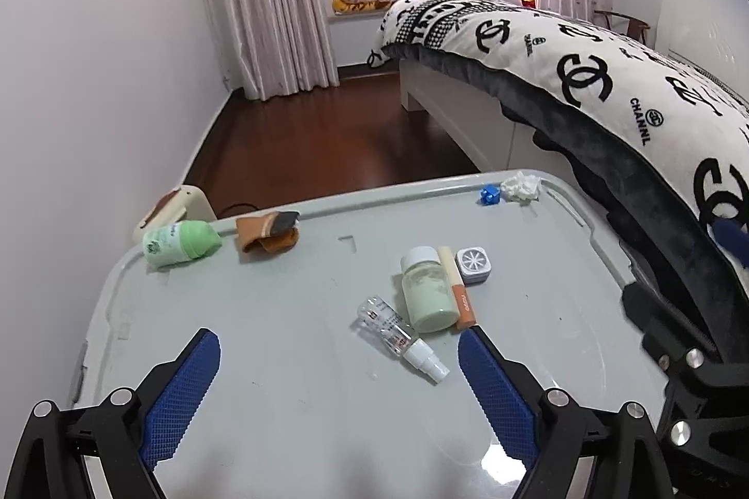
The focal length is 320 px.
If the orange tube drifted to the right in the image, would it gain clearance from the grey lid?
Yes.
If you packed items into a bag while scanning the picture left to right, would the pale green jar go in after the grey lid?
Yes.
